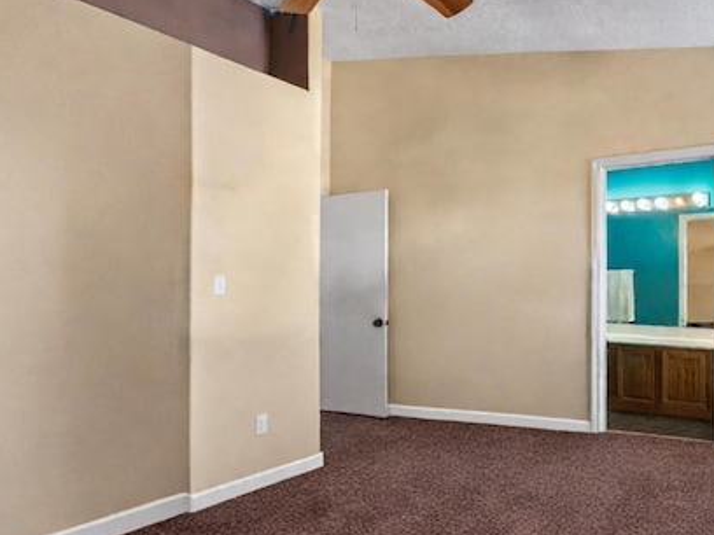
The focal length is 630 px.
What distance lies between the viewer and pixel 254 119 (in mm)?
3579

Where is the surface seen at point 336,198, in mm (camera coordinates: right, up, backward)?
(-165, 618, -5719)

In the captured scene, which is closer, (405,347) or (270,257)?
(270,257)

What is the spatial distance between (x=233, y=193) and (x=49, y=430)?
1.42 m

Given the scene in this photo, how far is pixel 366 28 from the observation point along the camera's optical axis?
4.67 metres

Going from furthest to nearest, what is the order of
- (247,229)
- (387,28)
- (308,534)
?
(387,28)
(247,229)
(308,534)

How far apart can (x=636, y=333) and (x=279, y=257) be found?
382cm

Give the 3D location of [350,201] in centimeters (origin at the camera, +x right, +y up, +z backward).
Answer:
(-4, 58, -564)

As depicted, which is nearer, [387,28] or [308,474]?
[308,474]

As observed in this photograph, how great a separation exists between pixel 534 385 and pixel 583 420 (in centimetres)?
45

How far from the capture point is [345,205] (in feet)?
18.6

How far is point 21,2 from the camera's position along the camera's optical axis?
274 centimetres

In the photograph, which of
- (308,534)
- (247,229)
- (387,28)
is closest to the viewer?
(308,534)

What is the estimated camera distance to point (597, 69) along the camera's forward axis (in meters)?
4.61

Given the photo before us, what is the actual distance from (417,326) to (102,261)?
2.95 metres

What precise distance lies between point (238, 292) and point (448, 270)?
7.37 ft

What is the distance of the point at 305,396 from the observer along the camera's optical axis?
12.7 ft

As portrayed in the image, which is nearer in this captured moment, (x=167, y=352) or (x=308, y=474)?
(x=167, y=352)

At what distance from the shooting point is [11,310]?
2687mm

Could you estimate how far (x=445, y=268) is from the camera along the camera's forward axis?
5242mm

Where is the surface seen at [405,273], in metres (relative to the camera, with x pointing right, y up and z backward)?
(0.43, -0.05, -5.43)

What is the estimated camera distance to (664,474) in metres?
3.51

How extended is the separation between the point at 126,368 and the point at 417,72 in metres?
3.55
